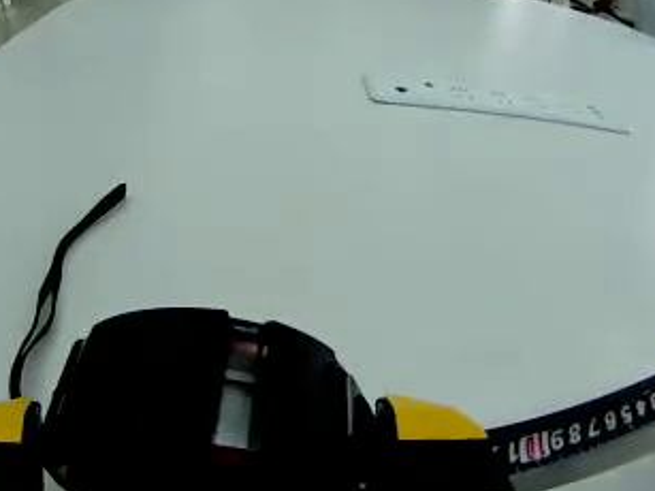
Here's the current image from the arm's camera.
Question: How far into the scene is the point at column 340, row 201, counting from the camera?
Options: 5.5 centimeters | 2.5 centimeters | 12.0 centimeters | 26.2 centimeters
Answer: 26.2 centimeters

Question: Which is the more distant of the point at column 560, row 197 and the point at column 557, row 302?
Options: the point at column 560, row 197 | the point at column 557, row 302
Answer: the point at column 560, row 197

Question: between the point at column 574, row 428 and the black tape case located at column 182, row 361 which is further from camera
Options: the black tape case located at column 182, row 361 | the point at column 574, row 428
Answer: the point at column 574, row 428

